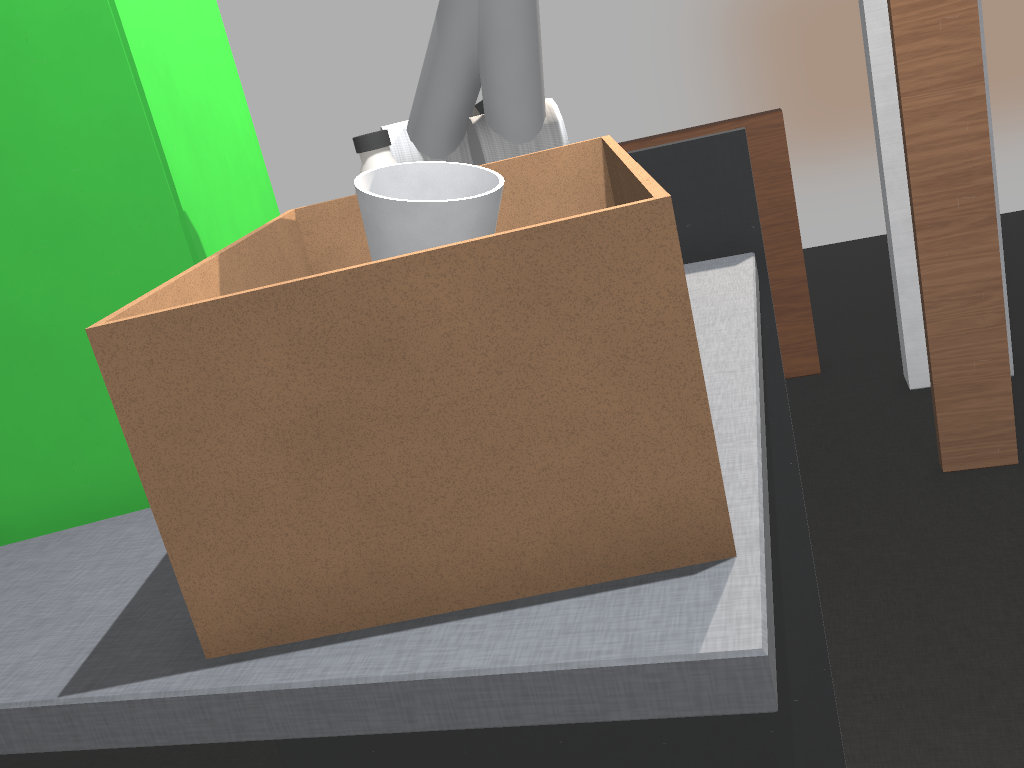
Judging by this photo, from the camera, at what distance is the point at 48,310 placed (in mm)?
679

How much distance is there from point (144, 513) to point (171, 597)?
6.44 inches

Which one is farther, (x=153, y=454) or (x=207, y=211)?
(x=207, y=211)

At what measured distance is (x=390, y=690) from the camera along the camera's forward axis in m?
0.440

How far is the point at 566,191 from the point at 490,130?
0.506ft

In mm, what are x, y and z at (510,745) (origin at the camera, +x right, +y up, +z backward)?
(-2, -480, -1340)

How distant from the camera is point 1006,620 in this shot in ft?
5.964

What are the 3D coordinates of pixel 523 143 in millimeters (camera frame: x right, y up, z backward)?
(10, 217, -908)

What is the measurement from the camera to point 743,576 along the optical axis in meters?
0.450

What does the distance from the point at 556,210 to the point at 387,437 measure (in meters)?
0.386

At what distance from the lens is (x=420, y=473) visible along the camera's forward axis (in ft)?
1.506

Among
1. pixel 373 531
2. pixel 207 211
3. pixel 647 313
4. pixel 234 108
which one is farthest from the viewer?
pixel 234 108

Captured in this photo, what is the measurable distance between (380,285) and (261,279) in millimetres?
272

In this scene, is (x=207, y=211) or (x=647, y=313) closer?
(x=647, y=313)

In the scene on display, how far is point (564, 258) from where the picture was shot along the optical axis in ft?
1.403

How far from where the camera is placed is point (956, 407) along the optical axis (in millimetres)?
2339

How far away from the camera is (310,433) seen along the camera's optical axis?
45.4cm

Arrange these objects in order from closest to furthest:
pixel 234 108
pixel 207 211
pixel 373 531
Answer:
pixel 373 531 < pixel 207 211 < pixel 234 108

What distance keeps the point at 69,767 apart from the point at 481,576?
195.2cm

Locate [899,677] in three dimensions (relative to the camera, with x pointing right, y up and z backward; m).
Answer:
(0.668, -0.506, -1.737)

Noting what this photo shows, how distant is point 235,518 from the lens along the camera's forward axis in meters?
0.468

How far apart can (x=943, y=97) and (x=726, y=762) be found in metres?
1.518

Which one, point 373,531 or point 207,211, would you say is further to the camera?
point 207,211
